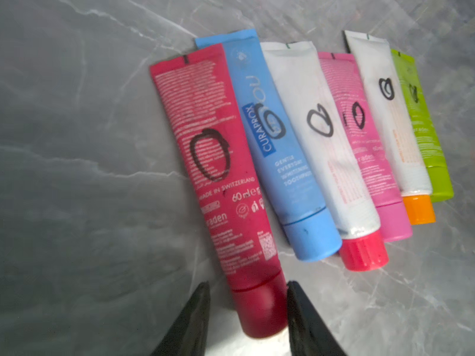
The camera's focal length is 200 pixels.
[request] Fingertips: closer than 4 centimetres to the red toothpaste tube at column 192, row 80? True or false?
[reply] False.
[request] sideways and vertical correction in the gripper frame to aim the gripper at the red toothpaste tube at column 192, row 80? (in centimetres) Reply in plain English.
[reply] To center the red toothpaste tube at column 192, row 80 on the tool axis, the gripper moves 3.3 centimetres left and 8.3 centimetres up.
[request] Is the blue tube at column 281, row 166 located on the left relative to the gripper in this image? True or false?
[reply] False.
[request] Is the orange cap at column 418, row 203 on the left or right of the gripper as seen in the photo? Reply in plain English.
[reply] In the photo, the orange cap at column 418, row 203 is found to the right of the gripper.
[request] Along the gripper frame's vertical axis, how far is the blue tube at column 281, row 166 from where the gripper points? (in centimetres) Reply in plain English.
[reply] The TCP, moving up or down in gripper coordinates to center on the blue tube at column 281, row 166, needs to go 4.3 centimetres up.
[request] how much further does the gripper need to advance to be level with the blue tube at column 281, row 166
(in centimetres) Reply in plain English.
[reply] Depth-wise, along the approach, the blue tube at column 281, row 166 lies in front of the fingers by 4.0 centimetres.
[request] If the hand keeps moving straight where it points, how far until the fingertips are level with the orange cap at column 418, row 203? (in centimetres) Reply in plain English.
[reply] Along the gripper's pointing direction, the orange cap at column 418, row 203 lies ahead of the fingertips by 5.9 centimetres.
